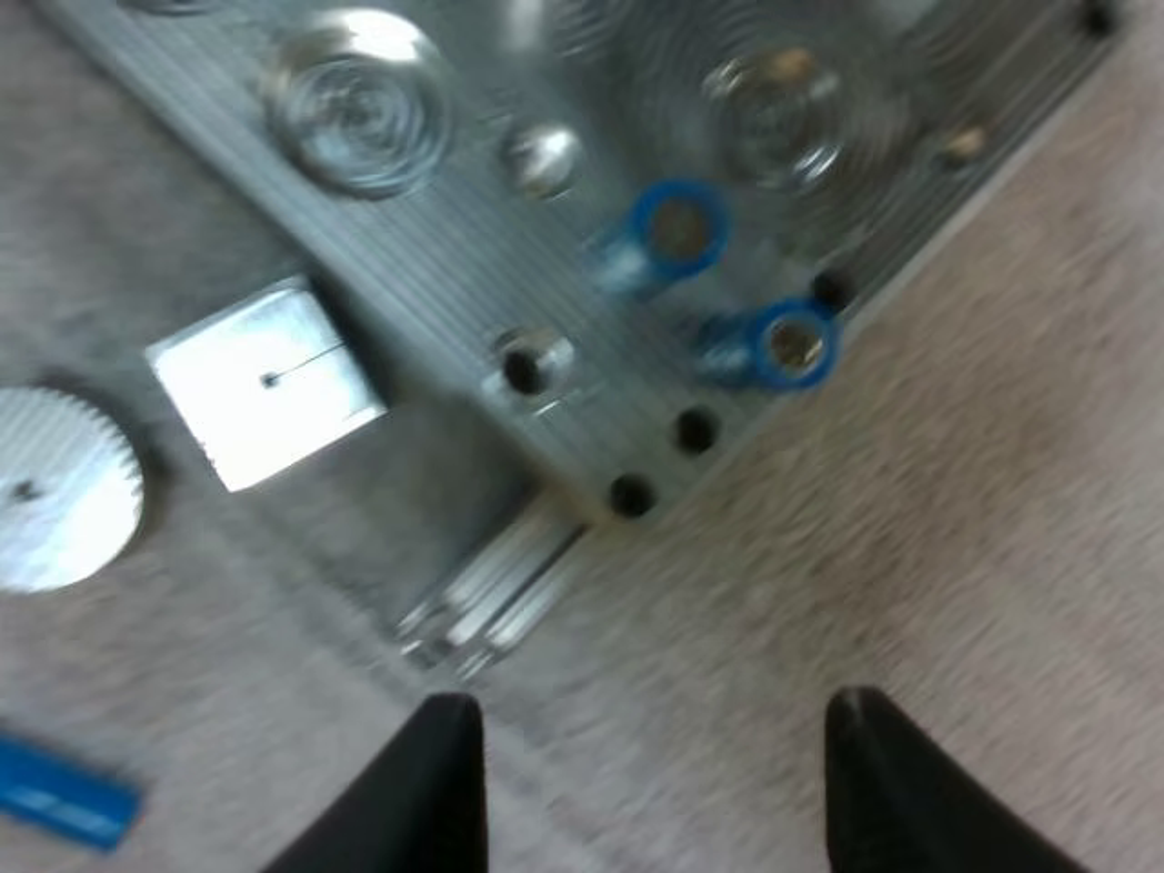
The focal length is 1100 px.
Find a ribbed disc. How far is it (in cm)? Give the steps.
Pixel: (70, 471)
Endpoints: (71, 397), (71, 582)
Apparent span = 582 - 397 = 185 px
Real span ≈ 4.4 cm
Depth = focal length × real span / apparent span = 1100 × 4.4 / 185 = 26.2 cm
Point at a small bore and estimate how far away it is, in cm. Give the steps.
Pixel: (632, 491)
Endpoints: (610, 495), (655, 495)
Apparent span = 655 - 610 = 45 px
Real span ≈ 1.1 cm
Depth = focal length × real span / apparent span = 1100 × 1.1 / 45 = 26.9 cm
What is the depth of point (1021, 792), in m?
0.34
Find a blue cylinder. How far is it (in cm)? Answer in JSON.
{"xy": [46, 792], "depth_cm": 28.6}
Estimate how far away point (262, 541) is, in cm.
30.1
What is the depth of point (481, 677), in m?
0.31
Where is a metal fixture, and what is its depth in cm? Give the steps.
Pixel: (264, 382)
Endpoints: (187, 424), (340, 340)
Apparent span = √((340 - 187)² + (424 - 340)²) = 175 px
Real span ≈ 4.1 cm
Depth = focal length × real span / apparent span = 1100 × 4.1 / 175 = 25.8 cm
